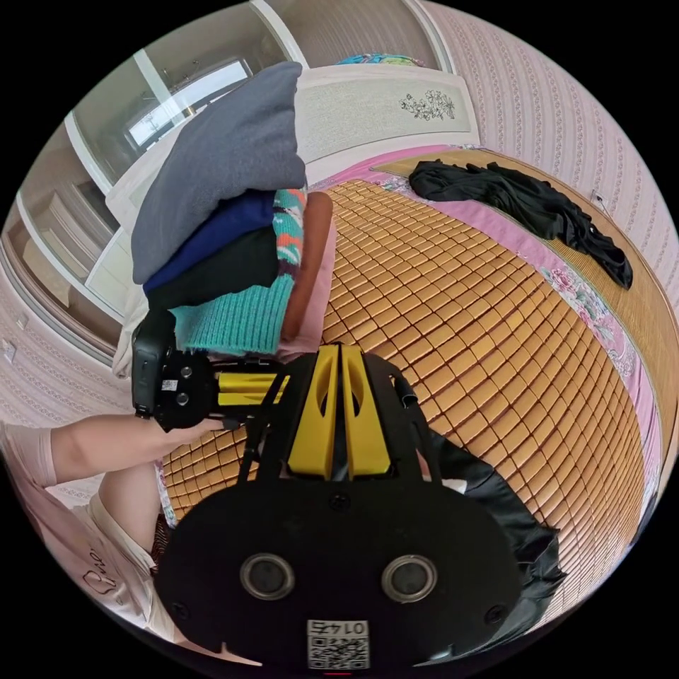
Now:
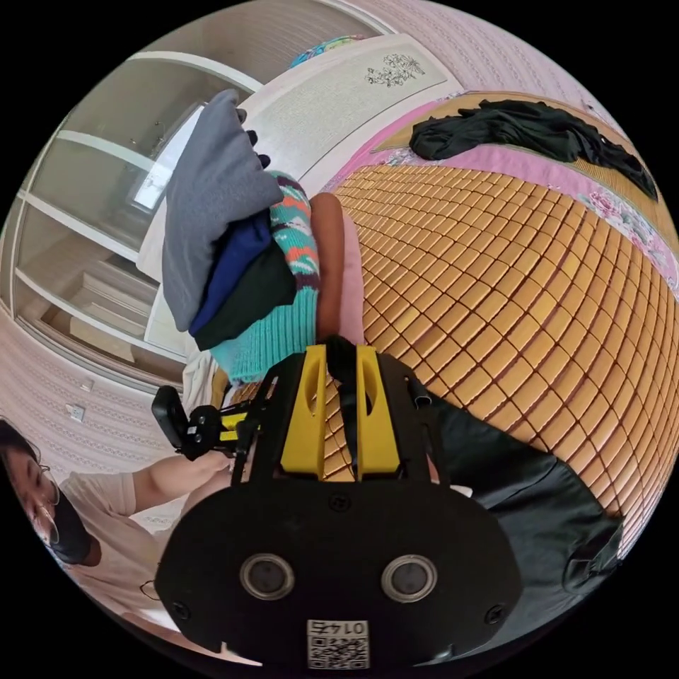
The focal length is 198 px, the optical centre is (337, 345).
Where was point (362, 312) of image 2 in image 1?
[324, 313]
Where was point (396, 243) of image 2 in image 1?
[369, 260]
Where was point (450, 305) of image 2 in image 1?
[406, 327]
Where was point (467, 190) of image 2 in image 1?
[445, 235]
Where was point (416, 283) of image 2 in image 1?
[379, 300]
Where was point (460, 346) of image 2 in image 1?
[408, 362]
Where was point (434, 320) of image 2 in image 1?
[389, 336]
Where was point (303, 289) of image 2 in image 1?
[283, 276]
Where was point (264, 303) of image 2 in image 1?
[243, 278]
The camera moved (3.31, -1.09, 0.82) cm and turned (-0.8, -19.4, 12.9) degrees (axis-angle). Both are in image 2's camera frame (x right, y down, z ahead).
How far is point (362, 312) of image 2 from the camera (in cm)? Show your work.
Same point in image 1: (324, 313)
Lens distortion: small
Corrected for the turn = (324, 313) rotated by (0.8, 19.4, -12.9) degrees = (384, 305)
Shift in x = 384 - 362 = 22 px
Pixels from centre = 384 - 337 = 47 px
Depth = (focal length * move right - pixels from centre * move ahead) / shift = (198 * 3.31 - 47 * 0.82) / 22 = (655.38 - 38.54) / 22 = 616.84 / 22 = 28.0 cm
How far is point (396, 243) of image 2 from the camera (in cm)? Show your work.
Same point in image 1: (369, 260)
Lens distortion: too large to triangulate
Estimated depth: about 29.8 cm
